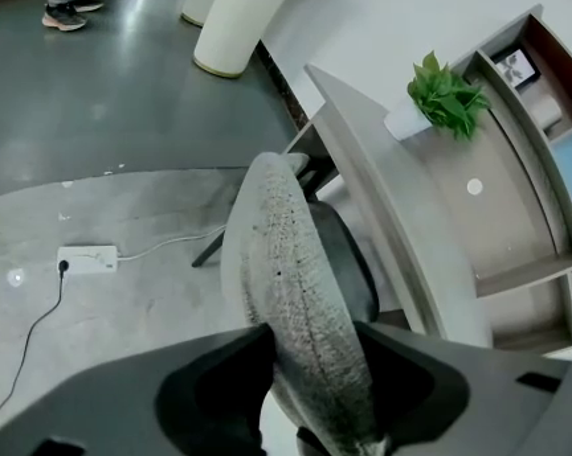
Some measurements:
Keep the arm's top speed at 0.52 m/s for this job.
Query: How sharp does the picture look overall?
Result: Somewhat soft and slightly blurry.
Query: Compared to the spot at pixel <423, 284>, how much farther from the lens is the spot at pixel <270, 87>? Round it. Say it as you would aloud.
Result: Seventy-seven centimetres
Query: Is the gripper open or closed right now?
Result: Its fingers are apart, with a grey, fabric-like object between them.
Query: How distant is the spot at pixel <290, 271> from the potted plant at pixel <448, 99>? Round it. Say it as you would aloud.
Result: Fifty-two centimetres
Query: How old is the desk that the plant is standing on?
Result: I can't tell the desk's age from a photo.
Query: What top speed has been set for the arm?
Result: The arm's top speed is set to 0.52 m/s.
